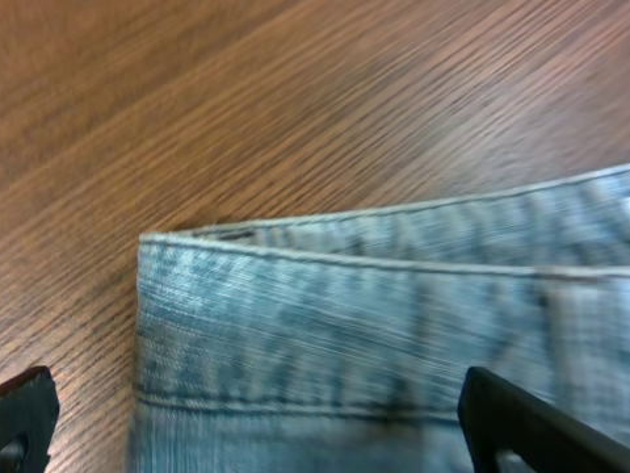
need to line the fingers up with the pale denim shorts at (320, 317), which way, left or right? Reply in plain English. Looks like right.
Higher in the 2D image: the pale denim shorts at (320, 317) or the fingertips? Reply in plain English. The pale denim shorts at (320, 317) is higher in the 2D image.
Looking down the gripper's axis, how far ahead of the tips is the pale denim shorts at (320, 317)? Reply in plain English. Approximately 0.040 m.
